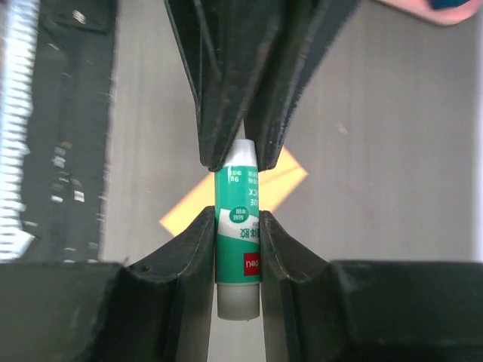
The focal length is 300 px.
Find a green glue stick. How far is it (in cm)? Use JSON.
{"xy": [237, 264], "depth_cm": 11.9}
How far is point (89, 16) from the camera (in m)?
0.403
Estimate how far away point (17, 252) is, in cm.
37.4
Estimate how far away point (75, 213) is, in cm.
39.5
